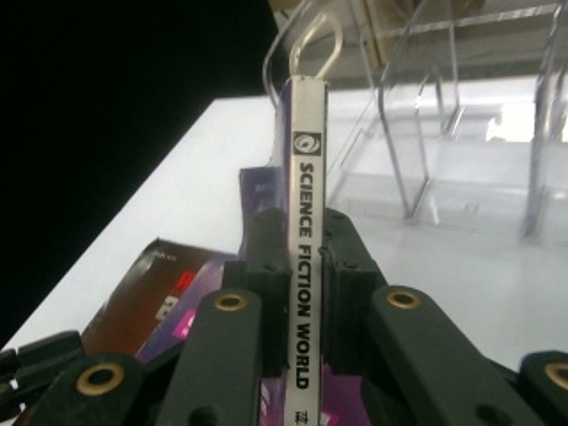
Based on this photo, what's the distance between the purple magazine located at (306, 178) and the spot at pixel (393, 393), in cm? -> 4.5 cm
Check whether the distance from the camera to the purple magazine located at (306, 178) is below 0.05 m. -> no
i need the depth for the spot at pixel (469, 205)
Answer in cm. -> 29.2 cm
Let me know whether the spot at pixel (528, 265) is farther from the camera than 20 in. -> no
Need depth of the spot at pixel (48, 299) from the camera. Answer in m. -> 0.420 m
